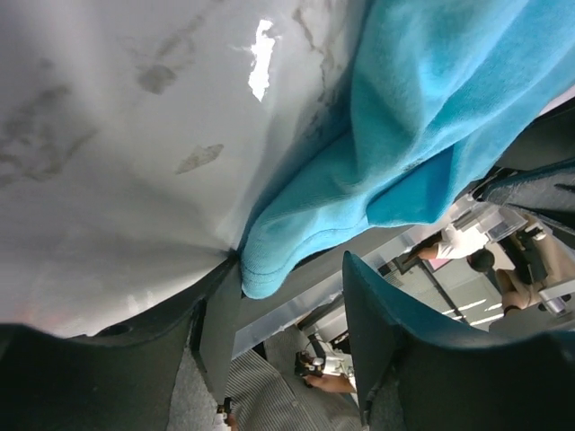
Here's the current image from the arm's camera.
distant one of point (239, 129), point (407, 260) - Point (407, 260)
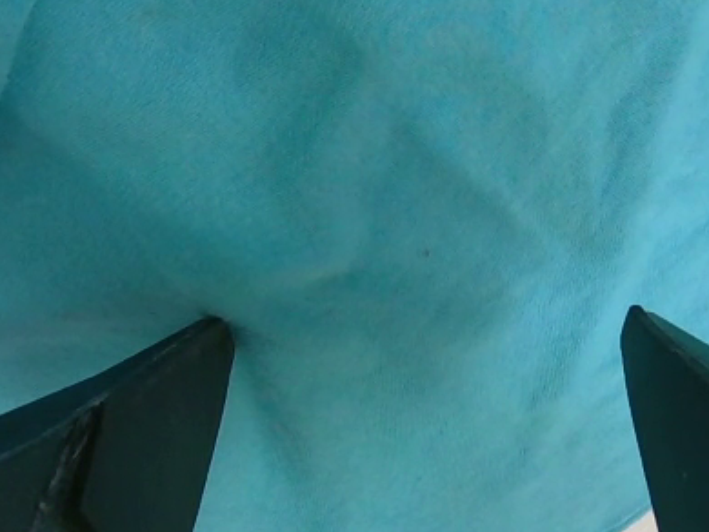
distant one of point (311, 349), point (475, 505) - Point (475, 505)
